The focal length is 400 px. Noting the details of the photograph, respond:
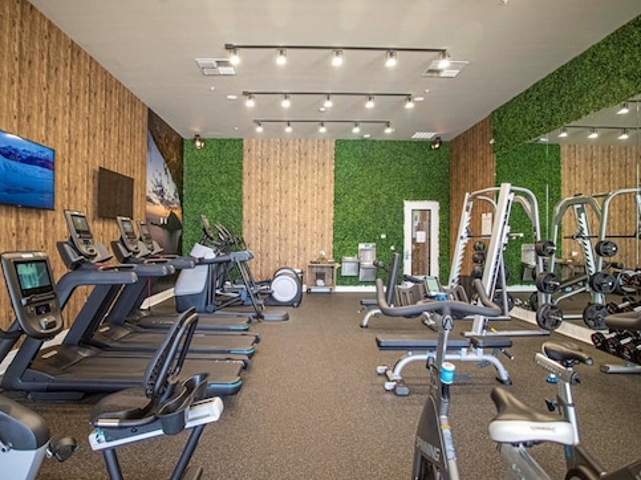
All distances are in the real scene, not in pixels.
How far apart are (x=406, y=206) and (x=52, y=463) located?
28.9 ft

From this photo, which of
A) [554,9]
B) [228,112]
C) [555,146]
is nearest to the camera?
[554,9]

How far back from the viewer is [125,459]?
231 cm

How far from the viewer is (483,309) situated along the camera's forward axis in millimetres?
1517

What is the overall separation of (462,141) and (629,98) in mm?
4602

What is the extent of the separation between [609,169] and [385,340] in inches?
148

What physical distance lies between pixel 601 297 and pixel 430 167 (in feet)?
19.1

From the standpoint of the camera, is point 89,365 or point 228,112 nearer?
point 89,365

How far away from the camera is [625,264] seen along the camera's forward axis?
4.94 metres

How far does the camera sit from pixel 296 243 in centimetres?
971

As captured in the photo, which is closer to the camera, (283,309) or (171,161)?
(283,309)

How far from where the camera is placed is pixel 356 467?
7.57 feet

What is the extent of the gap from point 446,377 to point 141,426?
1328 millimetres

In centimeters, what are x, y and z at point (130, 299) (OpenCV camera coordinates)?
(-226, 70, 464)

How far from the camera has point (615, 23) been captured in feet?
15.0

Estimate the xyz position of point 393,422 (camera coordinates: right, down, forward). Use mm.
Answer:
(516, 1307, 2893)

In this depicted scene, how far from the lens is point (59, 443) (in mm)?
1732

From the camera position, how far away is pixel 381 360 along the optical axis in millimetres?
4371

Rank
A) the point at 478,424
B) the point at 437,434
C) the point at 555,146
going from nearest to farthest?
the point at 437,434
the point at 478,424
the point at 555,146

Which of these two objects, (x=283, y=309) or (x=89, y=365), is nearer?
(x=89, y=365)

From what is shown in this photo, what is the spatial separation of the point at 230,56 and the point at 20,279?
397 centimetres

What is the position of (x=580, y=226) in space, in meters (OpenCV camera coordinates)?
(3.38, -0.18, 5.39)

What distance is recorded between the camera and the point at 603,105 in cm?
514
